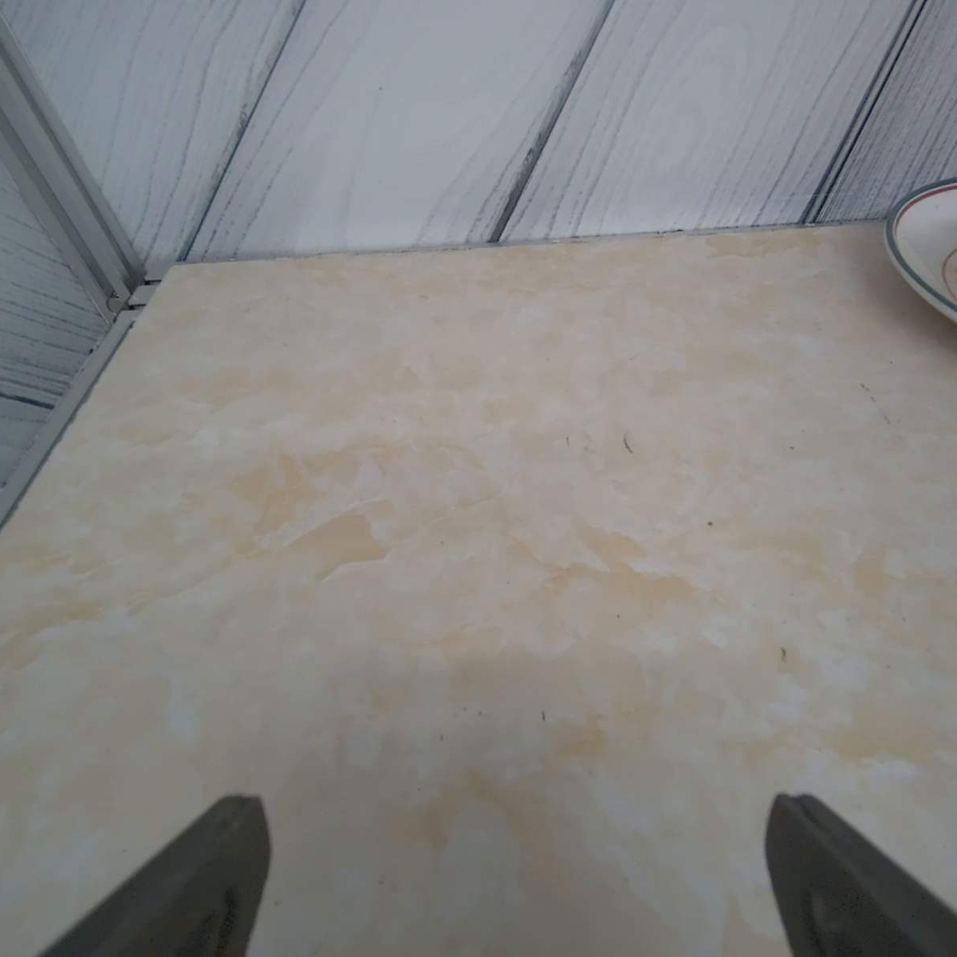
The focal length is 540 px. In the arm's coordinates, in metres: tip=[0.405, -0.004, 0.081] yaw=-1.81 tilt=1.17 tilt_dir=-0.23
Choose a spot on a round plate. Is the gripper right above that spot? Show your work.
Round plate: at (916, 272)
Going straight down, the gripper lands at: (502, 870)
Error right in the image: about 0.229 m
Error up in the image: about 0.254 m
Image right, in the arm's axes = (cos(yaw), sin(yaw)) = (cos(-1.81), sin(-1.81)) = (-0.237, -0.972)
Image up, in the arm's axes = (-sin(yaw), cos(yaw)) = (0.972, -0.237)
Move = error right * image right + error up * image up = 0.229 * (-0.237, -0.972) + 0.254 * (0.972, -0.237) = (0.193, -0.283) m
Goal = tip + move = (0.405, -0.004) + (0.193, -0.283) = (0.598, -0.287) m
Distance to move = sqrt(0.193^2 + (-0.283)^2) = 0.343 m
Lined up (within 0.02 m)? 0.343 >= 0.02, so no
